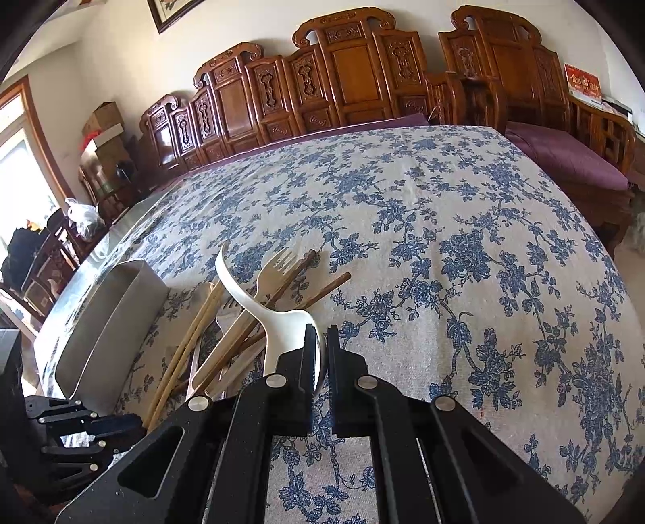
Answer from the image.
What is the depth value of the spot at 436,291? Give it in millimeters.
About 181 mm.

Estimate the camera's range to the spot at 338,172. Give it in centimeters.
About 39 cm.

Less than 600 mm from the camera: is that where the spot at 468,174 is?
Yes.

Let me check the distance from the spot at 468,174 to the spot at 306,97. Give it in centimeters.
About 109 cm.

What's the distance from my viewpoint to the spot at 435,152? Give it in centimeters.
About 36 cm.

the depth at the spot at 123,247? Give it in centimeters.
About 50 cm.

